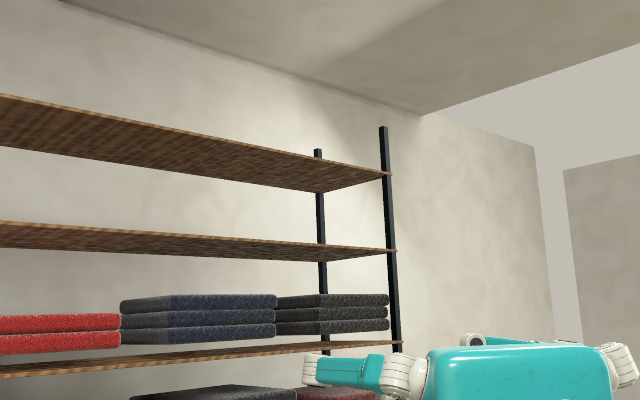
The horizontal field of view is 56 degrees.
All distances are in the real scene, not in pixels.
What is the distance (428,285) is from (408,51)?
202.9 cm

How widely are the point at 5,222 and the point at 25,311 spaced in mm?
1276

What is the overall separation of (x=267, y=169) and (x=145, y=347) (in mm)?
1244

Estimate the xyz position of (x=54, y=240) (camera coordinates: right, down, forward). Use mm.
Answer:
(-958, 146, 2175)

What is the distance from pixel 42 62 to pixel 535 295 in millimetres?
5177

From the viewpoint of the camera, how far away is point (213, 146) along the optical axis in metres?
2.49

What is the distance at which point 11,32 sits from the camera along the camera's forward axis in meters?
3.09

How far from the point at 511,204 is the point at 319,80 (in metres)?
2.84

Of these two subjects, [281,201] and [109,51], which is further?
[281,201]

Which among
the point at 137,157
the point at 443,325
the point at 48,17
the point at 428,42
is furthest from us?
the point at 443,325

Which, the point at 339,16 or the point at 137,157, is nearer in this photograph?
the point at 137,157

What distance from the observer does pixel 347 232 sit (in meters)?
4.54

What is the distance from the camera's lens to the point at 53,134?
88.74 inches

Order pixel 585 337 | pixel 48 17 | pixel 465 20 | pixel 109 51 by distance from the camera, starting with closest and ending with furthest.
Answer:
pixel 48 17 < pixel 109 51 < pixel 465 20 < pixel 585 337

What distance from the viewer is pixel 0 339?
5.858ft

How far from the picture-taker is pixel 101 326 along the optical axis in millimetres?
2006

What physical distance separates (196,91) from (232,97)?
0.906 feet

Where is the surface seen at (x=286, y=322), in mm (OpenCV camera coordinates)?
(-157, 574, 2826)

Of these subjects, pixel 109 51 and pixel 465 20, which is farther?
pixel 465 20

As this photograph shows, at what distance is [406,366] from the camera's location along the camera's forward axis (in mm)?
1536

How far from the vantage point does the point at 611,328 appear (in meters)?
7.45

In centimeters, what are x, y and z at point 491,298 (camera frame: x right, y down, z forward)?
(163.3, 93.8, 574.2)

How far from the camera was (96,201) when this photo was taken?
10.640ft
